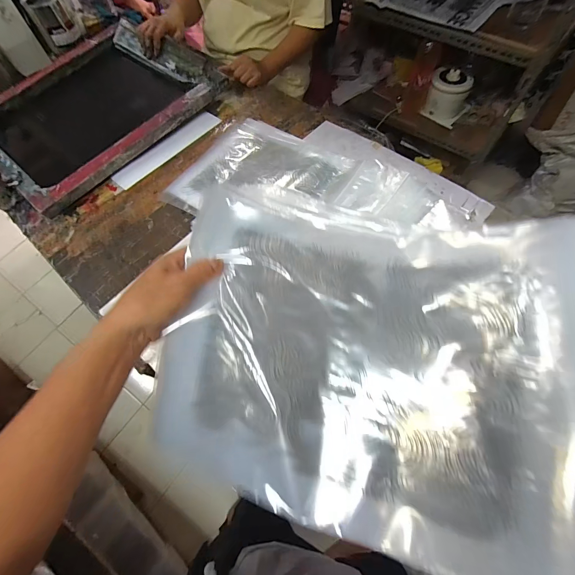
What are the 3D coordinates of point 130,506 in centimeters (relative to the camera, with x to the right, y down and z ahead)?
(-55.2, 76.7, 109.0)

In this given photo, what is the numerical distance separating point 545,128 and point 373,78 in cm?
85.1

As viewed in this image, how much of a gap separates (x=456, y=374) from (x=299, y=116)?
80.8cm

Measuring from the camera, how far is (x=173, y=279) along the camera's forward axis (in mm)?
311

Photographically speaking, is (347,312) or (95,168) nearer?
(347,312)

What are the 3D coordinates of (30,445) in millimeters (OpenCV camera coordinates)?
(-208, 128, 251)

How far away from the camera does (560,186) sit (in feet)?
4.618

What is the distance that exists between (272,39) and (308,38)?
11.7 cm

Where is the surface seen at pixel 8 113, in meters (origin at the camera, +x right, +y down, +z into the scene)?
(-0.841, -0.526, 0.937)

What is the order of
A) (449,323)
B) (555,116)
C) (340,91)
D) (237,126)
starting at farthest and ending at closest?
(340,91), (555,116), (237,126), (449,323)

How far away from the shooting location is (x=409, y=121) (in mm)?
1491

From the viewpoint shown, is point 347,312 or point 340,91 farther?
point 340,91

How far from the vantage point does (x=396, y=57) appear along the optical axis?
1.542 metres

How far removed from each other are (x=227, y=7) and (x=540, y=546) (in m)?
1.350

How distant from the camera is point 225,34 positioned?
3.344 ft

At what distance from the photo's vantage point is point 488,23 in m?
1.095

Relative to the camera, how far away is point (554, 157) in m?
1.378

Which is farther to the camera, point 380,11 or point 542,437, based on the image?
point 380,11

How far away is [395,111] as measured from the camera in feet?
4.883

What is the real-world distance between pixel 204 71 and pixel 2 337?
5.150 ft

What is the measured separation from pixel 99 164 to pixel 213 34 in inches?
26.22

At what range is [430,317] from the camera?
30.1 centimetres

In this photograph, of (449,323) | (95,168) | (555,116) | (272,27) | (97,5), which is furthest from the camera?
(555,116)
